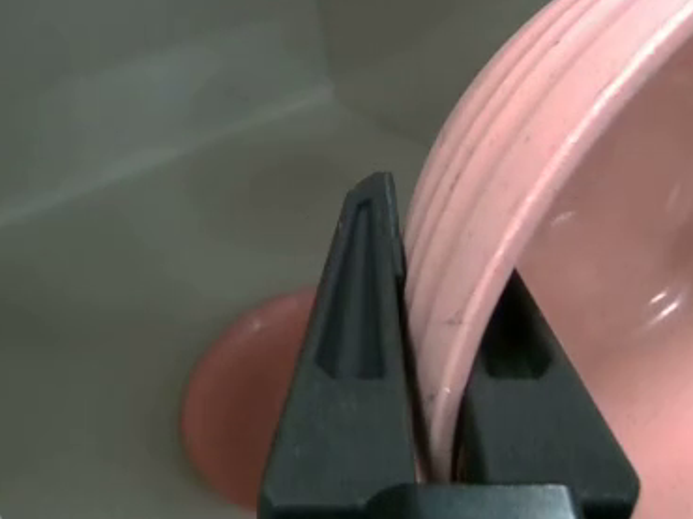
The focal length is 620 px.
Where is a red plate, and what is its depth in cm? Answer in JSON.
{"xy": [246, 424], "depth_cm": 34.4}
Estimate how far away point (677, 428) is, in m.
0.158
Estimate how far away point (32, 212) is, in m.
0.551
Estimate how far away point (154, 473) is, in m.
0.341
